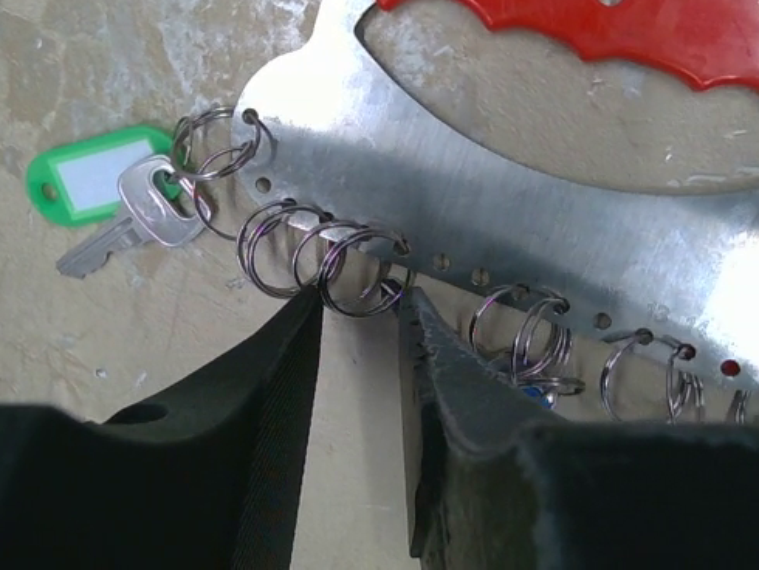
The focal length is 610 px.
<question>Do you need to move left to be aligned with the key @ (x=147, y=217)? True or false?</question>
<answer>true</answer>
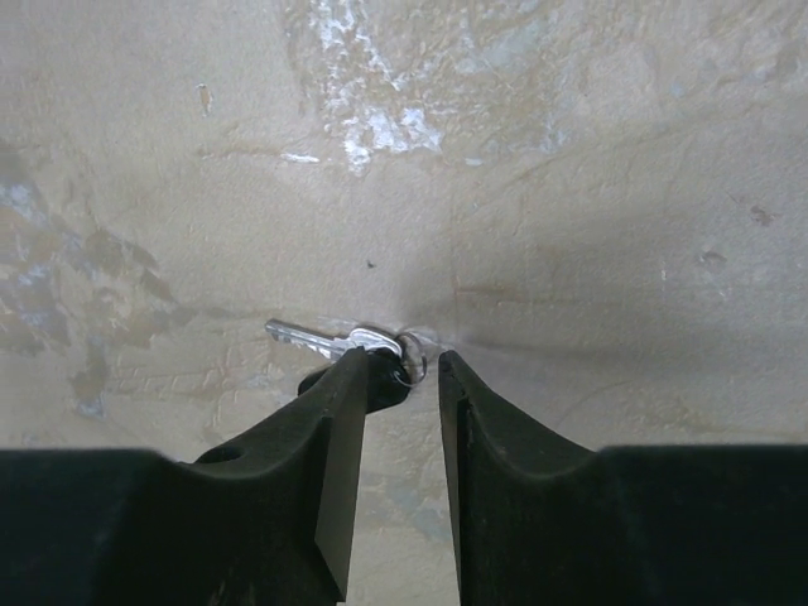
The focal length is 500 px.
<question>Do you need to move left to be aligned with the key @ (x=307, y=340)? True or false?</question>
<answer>true</answer>
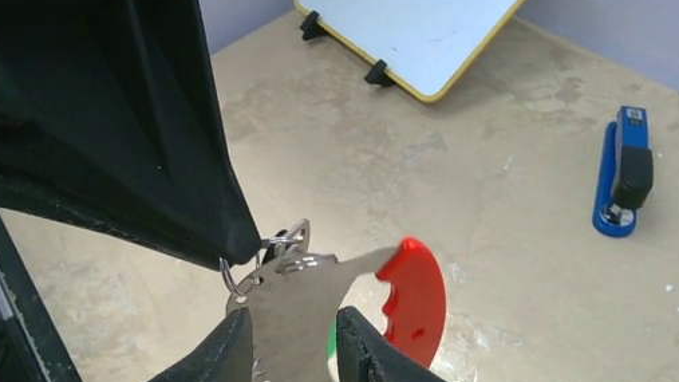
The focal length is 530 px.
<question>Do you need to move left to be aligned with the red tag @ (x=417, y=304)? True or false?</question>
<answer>false</answer>
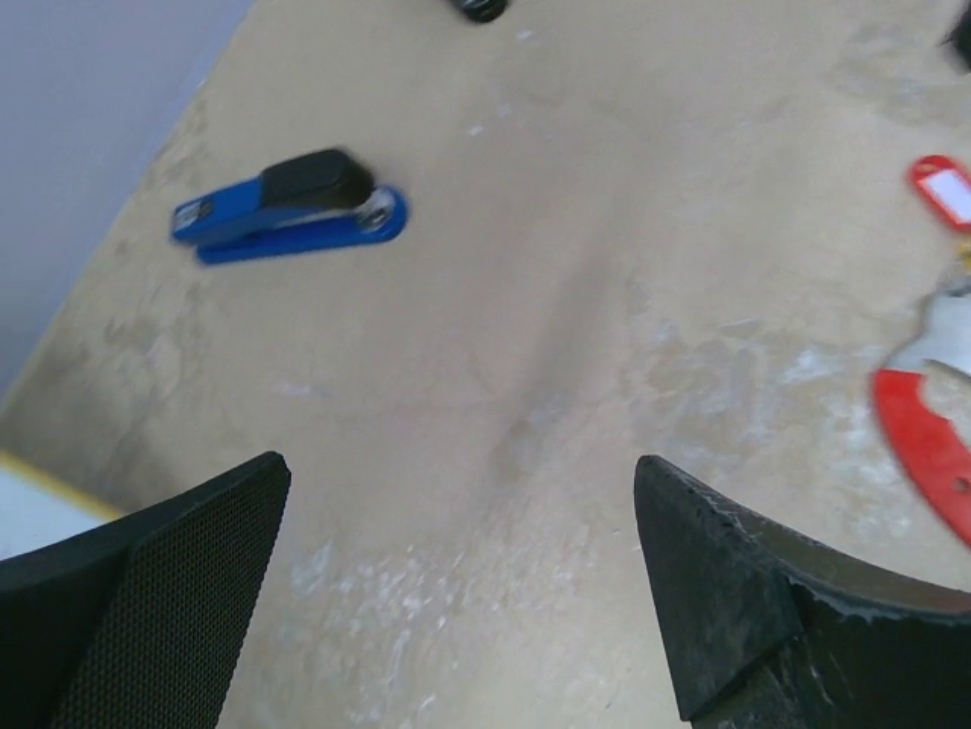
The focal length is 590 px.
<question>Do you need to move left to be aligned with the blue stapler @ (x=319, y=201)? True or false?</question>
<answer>true</answer>
